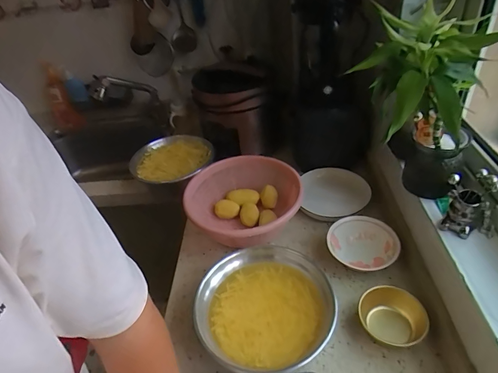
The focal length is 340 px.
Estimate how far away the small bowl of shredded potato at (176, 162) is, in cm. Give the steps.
Endpoints: (129, 167), (213, 149)
True size: about 25.9 cm
Size in pixels = sqrt((213 - 129)^2 + (167 - 149)^2) = 86 px
Depth = focal length * true size / size in pixels = 340 * 25.9 / 86 = 102.4 cm
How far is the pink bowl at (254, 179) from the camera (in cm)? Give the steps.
Endpoints: (182, 199), (302, 199)
True size: about 30.6 cm
Size in pixels = 302 - 182 = 120 px
Depth = focal length * true size / size in pixels = 340 * 30.6 / 120 = 86.7 cm
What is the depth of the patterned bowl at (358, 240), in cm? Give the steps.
Endpoints: (326, 243), (400, 243)
True size: about 16.6 cm
Size in pixels = 400 - 326 = 74 px
Depth = focal length * true size / size in pixels = 340 * 16.6 / 74 = 76.3 cm
